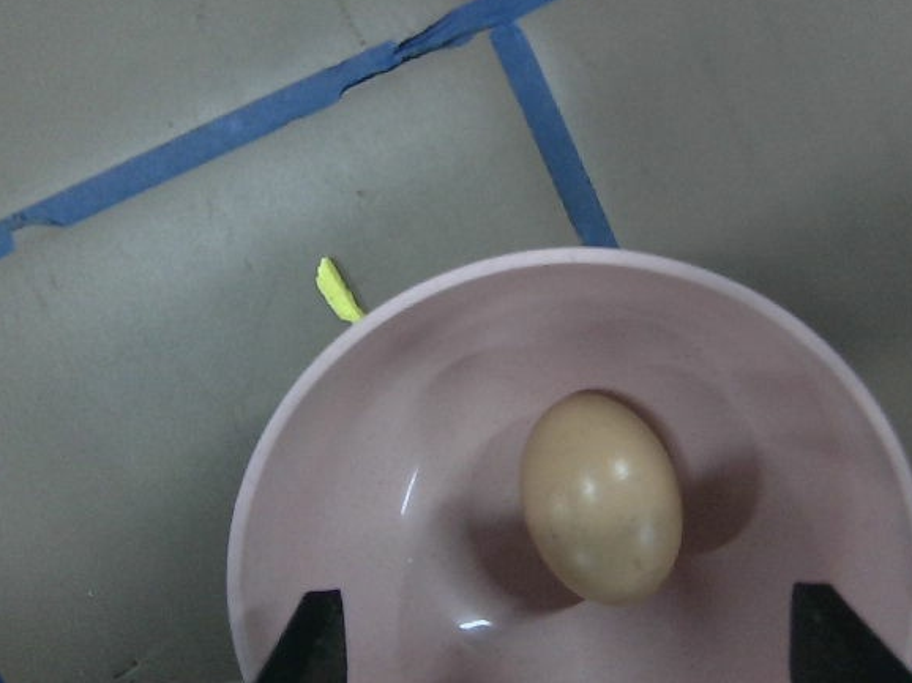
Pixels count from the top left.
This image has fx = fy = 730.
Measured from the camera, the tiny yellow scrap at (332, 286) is 0.21 meters away.
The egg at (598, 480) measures 0.04 meters across.
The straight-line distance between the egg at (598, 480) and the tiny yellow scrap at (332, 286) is 0.09 meters.
